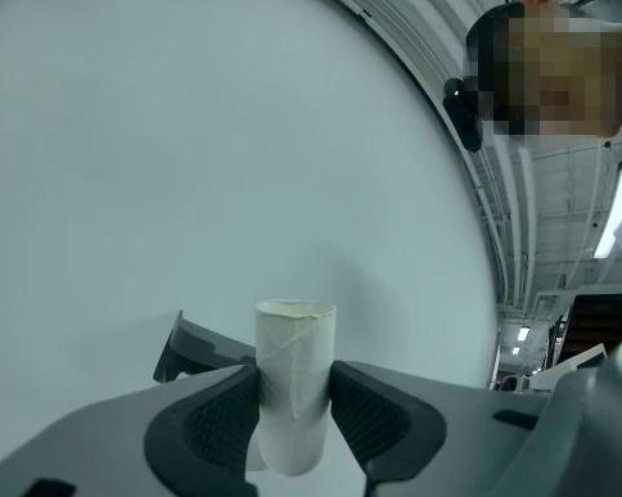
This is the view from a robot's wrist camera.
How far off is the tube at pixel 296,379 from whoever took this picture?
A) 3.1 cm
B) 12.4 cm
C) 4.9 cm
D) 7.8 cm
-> D) 7.8 cm
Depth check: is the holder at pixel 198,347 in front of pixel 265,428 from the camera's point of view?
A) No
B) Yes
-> A) No
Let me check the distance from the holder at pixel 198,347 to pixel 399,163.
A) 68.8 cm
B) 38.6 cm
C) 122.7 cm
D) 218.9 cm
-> A) 68.8 cm
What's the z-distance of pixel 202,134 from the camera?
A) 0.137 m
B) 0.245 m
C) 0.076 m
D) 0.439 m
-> B) 0.245 m
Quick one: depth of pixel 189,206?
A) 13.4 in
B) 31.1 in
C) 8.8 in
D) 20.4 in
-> C) 8.8 in
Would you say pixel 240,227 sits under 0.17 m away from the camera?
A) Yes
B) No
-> B) No
